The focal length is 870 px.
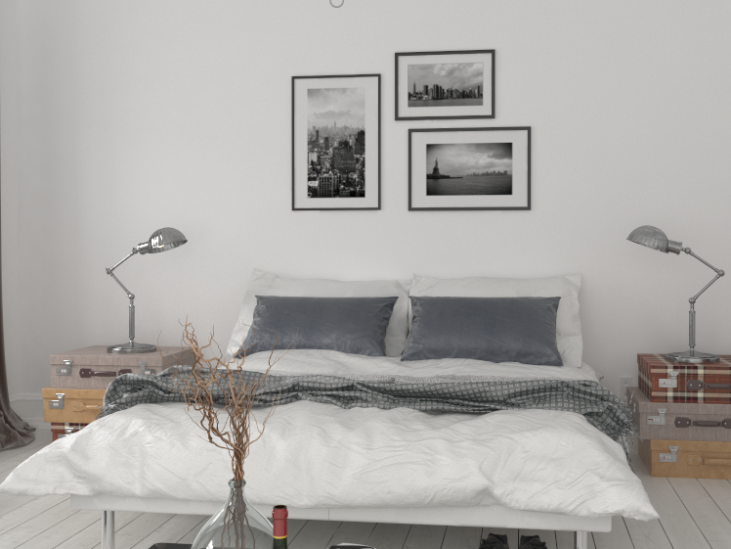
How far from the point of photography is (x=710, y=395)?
165 inches

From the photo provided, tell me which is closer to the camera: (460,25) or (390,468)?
(390,468)

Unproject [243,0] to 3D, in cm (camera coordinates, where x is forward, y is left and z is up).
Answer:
(530, 74, 167)

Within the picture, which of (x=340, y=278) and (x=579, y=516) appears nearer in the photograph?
(x=579, y=516)

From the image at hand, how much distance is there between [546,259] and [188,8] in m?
2.68

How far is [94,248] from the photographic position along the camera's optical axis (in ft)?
18.1

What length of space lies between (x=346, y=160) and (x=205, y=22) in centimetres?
123

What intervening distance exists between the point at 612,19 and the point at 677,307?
66.9 inches

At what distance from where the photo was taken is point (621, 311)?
195 inches

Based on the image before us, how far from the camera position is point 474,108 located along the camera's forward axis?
5062mm

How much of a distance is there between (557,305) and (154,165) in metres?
2.61

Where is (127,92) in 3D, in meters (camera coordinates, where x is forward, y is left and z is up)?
(5.45, 1.48, 1.13)

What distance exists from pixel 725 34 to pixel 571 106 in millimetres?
940

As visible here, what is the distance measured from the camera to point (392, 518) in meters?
2.90

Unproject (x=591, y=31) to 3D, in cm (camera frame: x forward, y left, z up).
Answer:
(494, -131, 140)

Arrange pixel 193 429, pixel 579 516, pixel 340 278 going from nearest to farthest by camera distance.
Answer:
pixel 579 516, pixel 193 429, pixel 340 278

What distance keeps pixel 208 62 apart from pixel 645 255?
9.41ft

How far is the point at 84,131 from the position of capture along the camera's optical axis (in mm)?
5508

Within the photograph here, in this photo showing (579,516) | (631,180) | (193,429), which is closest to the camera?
(579,516)

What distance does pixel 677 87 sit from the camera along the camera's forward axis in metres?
4.86

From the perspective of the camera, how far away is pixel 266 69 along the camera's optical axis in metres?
5.29

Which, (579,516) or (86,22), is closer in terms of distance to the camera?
(579,516)

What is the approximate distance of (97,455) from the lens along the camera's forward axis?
3.03 meters
